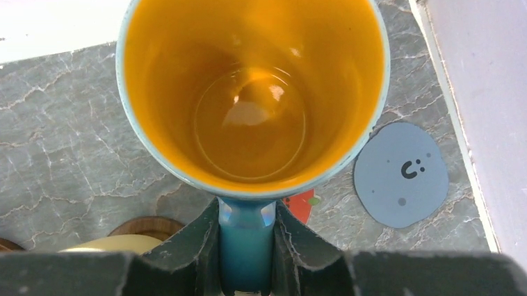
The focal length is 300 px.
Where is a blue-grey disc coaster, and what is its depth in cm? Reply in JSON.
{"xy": [400, 168], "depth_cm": 25.6}
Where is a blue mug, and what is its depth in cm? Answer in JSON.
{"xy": [252, 73], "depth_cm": 14.0}
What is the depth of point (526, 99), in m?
0.232
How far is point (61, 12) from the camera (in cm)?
24.7
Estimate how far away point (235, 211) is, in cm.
10.2
